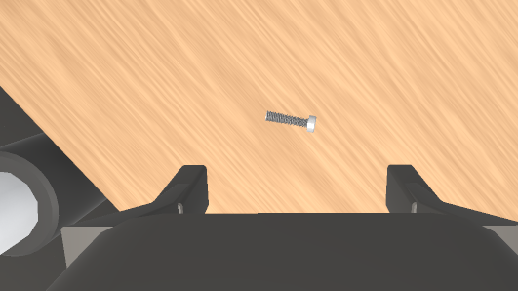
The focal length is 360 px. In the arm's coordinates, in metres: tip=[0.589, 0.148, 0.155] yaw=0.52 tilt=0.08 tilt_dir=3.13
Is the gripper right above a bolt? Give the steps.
Bolt: at (292, 120)
Spot straight below the gripper: (309, 110)
Gap right in the picture ≈ -0.012 m
Gap up in the picture ≈ -0.006 m
Picture right, in the arm's axes = (cos(yaw), sin(yaw)) = (cos(0.52), sin(0.52)) = (0.868, 0.497)
Picture up, in the arm's axes = (-sin(yaw), cos(yaw)) = (-0.497, 0.868)
Move = gap right * picture right + gap up * picture up = -0.012 * (0.868, 0.497) + (-0.006) * (-0.497, 0.868) = (-0.007, -0.011) m
Goal = tip + move = (0.589, 0.148) + (-0.007, -0.011) = (0.582, 0.137) m
Distance to move = sqrt((-0.007)^2 + (-0.011)^2) = 0.013 m
Lined up (within 0.02 m)? 0.013 < 0.02, so yes
